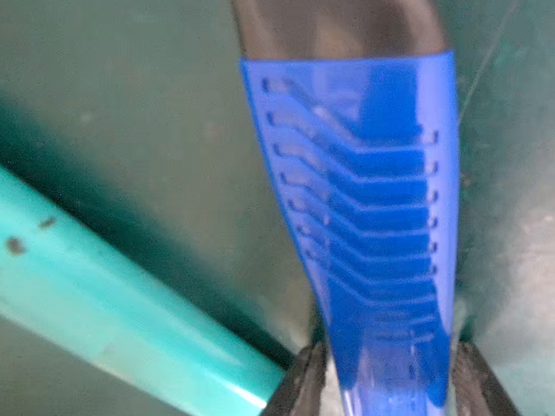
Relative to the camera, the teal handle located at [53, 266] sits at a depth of 0.090 m.
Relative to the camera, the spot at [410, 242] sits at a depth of 0.064 m.
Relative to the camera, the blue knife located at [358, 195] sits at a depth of 0.063 m.
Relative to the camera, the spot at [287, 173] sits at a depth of 0.066 m.
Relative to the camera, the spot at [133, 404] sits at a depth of 0.127 m.
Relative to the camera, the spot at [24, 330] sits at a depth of 0.123 m.
